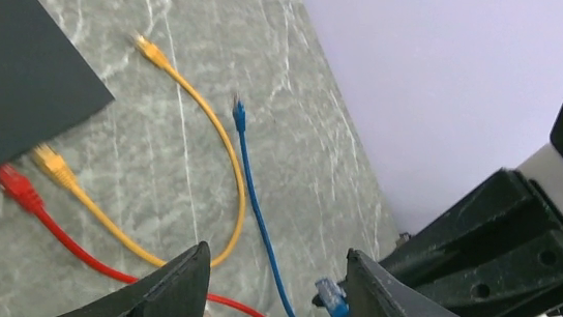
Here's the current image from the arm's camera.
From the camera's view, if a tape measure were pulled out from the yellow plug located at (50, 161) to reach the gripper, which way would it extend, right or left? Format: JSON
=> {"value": "right"}
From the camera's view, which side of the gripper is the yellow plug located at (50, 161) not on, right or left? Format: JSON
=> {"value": "right"}
